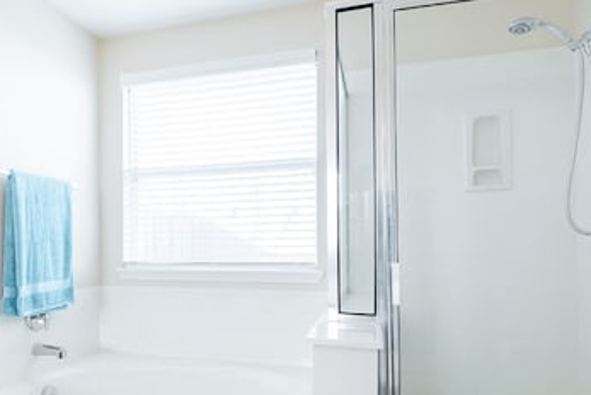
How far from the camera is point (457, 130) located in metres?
1.68

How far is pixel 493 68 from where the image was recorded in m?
1.76

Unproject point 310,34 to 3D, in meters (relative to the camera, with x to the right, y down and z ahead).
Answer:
(0.06, -0.87, 2.68)

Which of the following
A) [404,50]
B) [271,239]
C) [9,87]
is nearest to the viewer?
[404,50]

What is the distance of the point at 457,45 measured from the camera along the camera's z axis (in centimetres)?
171

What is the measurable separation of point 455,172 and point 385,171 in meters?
0.24

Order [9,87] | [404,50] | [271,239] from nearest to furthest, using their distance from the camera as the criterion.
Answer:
[404,50]
[9,87]
[271,239]

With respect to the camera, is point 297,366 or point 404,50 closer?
point 404,50

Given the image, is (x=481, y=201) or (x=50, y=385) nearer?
(x=481, y=201)

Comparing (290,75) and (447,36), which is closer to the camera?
(447,36)

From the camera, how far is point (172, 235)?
2.77 m

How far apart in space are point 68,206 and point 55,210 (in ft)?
0.38

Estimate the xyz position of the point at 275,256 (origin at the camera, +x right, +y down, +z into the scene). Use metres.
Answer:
(-0.13, 0.34, 2.63)

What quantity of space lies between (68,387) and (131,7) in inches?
82.4

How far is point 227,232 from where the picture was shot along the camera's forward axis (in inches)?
106

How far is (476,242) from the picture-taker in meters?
1.66

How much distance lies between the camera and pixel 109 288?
2.79 meters

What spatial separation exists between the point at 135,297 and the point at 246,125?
1224 millimetres

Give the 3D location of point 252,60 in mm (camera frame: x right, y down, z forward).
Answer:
(-257, -759, 2726)

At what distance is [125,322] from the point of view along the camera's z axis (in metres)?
2.73

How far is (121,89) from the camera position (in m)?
2.91

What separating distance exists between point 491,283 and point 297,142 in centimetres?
133

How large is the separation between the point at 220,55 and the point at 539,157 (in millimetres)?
1808
